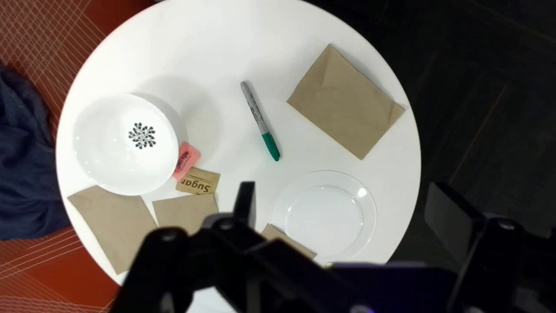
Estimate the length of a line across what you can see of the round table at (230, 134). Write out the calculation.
Real span ≈ 58.4 cm
Opposite edges: (56, 149), (415, 120)
Span in pixels = √((415 - 56)² + (149 - 120)²) = 360 px
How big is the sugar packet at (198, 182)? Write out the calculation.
Real span ≈ 5.7 cm
Opposite edges: (182, 178), (216, 187)
Span in pixels = √((216 - 182)² + (187 - 178)²) = 35 px
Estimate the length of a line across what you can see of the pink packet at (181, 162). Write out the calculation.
Real span ≈ 6.0 cm
Opposite edges: (172, 176), (193, 147)
Span in pixels = √((193 - 172)² + (176 - 147)²) = 36 px
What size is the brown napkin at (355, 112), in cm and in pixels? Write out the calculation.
Real span ≈ 16.3 cm
Opposite edges: (307, 71), (382, 136)
Span in pixels = √((382 - 307)² + (136 - 71)²) = 99 px
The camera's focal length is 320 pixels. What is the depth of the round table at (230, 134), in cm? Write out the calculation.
Depth = focal length · real span / span in pixels = 320 · 58.4 / 360 = 51.9 cm
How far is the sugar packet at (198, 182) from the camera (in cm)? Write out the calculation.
Depth = focal length · real span / span in pixels = 320 · 5.7 / 35 = 52.1 cm
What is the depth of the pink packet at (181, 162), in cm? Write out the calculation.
Depth = focal length · real span / span in pixels = 320 · 6.0 / 36 = 53.3 cm
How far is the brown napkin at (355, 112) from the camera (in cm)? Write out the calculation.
Depth = focal length · real span / span in pixels = 320 · 16.3 / 99 = 52.7 cm
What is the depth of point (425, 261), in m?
1.52
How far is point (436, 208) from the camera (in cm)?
15.0
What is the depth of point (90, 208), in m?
0.54
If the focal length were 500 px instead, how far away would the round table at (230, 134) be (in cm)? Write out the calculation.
Depth = focal length · real span / span in pixels = 500 · 58.4 / 360 = 81.1 cm
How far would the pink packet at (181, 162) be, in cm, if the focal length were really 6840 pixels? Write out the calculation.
Depth = focal length · real span / span in pixels = 6840 · 6.0 / 36 = 1140.0 cm
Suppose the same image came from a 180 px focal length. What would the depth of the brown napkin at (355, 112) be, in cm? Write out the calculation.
Depth = focal length · real span / span in pixels = 180 · 16.3 / 99 = 29.6 cm
